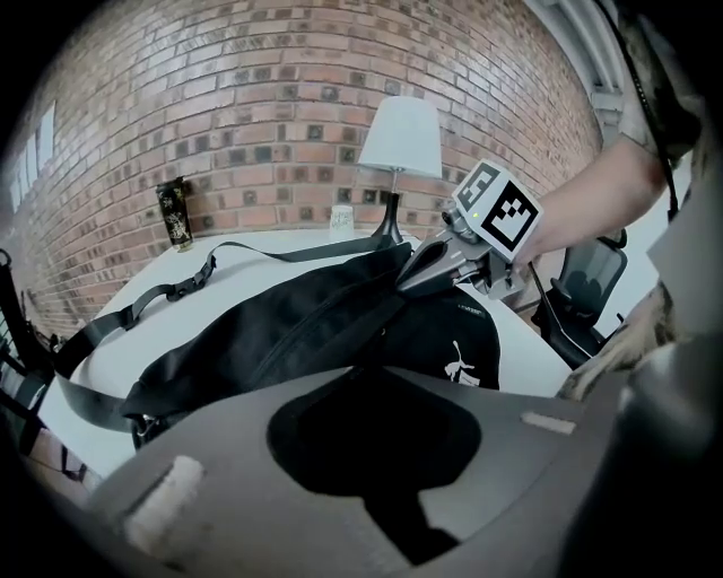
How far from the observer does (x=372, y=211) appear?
0.548m

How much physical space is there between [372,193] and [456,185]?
351mm

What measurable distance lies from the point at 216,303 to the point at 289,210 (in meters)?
0.378

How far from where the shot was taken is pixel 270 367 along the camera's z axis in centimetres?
11.1

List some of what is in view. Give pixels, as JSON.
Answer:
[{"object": "dark can", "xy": [175, 212]}, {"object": "chair", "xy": [588, 283]}]

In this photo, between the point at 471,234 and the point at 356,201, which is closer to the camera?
the point at 471,234

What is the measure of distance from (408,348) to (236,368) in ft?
0.473

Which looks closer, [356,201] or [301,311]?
[301,311]

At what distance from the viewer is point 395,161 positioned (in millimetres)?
306

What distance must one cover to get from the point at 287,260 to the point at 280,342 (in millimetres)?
234

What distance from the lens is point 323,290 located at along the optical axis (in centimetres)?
15.3

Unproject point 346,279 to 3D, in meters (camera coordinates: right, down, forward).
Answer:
(-0.016, -0.007, 0.173)

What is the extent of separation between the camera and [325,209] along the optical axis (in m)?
0.507

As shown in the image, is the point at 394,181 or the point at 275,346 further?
the point at 394,181

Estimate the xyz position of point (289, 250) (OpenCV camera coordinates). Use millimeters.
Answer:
(-169, -84, 378)

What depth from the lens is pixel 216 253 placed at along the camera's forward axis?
13.01 inches

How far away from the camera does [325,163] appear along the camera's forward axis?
0.429 meters

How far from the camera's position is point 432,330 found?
6.33 inches
